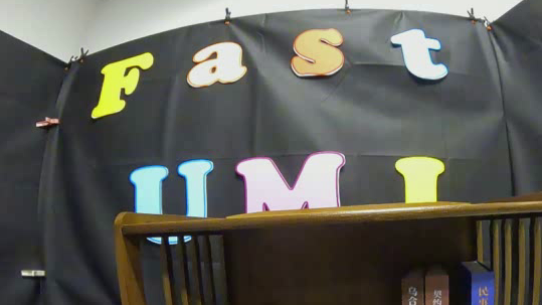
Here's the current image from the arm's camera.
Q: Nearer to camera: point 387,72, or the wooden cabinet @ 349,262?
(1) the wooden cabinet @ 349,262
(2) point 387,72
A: 1
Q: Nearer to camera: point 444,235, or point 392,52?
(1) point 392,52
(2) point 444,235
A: 2
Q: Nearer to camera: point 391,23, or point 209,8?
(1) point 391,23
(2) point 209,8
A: 1
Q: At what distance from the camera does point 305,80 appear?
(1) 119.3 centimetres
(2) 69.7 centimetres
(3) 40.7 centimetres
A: 1
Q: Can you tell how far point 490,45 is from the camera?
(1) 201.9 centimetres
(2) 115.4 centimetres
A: 2
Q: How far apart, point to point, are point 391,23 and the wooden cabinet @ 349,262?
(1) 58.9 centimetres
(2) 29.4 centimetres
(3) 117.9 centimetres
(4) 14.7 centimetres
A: 3
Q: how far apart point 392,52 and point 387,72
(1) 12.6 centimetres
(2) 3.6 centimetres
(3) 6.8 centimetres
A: 1
